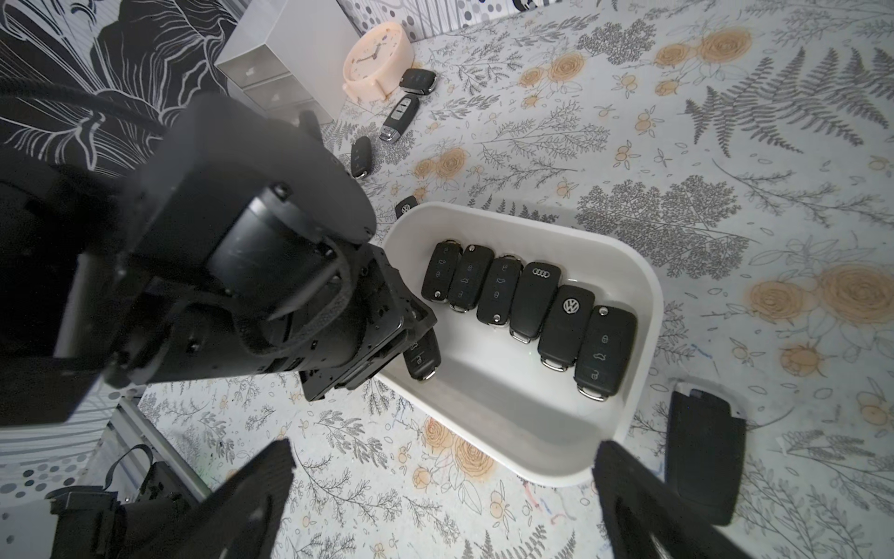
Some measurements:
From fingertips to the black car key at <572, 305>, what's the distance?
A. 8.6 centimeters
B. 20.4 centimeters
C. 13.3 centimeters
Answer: B. 20.4 centimeters
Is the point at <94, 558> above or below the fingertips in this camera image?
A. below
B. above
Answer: A. below
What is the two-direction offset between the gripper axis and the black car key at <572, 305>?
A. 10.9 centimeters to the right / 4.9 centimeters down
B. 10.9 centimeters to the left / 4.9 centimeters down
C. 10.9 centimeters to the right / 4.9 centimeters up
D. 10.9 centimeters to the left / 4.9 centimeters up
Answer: A. 10.9 centimeters to the right / 4.9 centimeters down
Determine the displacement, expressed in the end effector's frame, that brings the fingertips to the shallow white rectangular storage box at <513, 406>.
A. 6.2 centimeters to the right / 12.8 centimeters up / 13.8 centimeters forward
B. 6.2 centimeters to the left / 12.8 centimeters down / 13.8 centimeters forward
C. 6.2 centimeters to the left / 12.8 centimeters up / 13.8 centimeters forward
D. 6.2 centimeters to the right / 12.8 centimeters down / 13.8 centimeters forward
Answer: D. 6.2 centimeters to the right / 12.8 centimeters down / 13.8 centimeters forward
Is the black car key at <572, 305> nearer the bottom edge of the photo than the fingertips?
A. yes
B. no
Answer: B. no
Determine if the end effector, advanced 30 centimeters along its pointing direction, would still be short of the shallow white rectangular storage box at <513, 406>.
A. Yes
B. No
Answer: B. No
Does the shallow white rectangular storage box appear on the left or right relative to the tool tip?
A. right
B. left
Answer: A. right
